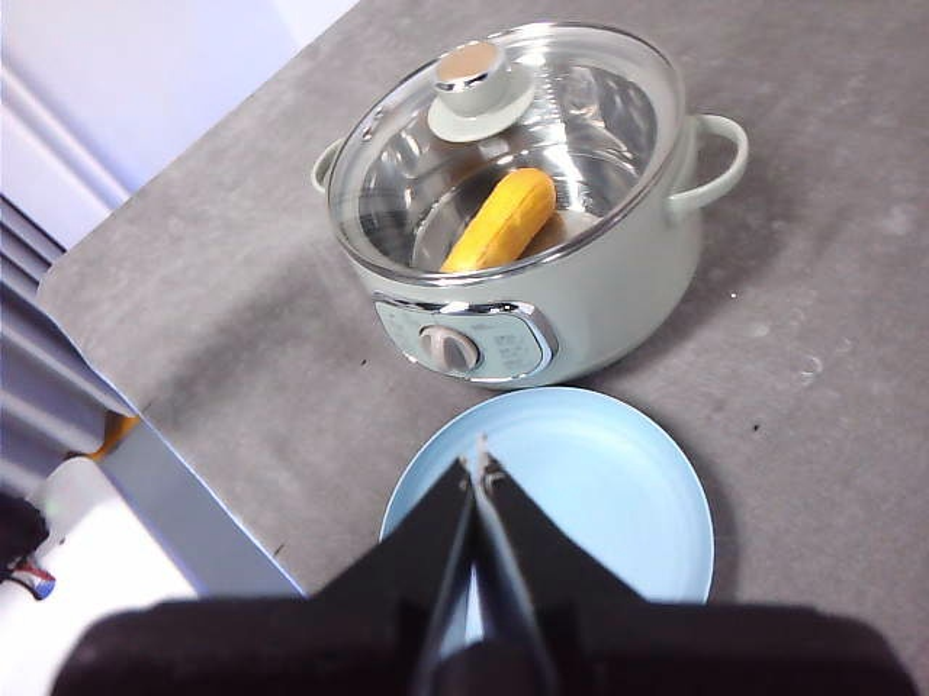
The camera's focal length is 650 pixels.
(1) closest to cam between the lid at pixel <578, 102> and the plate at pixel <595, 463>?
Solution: It's the plate.
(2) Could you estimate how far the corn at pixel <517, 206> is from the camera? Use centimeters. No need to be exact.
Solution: The corn at pixel <517, 206> sits about 46 centimeters away.
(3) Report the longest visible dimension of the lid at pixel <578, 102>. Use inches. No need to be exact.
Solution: Around 9 inches long.
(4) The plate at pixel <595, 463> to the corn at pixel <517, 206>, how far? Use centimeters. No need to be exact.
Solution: 19 centimeters
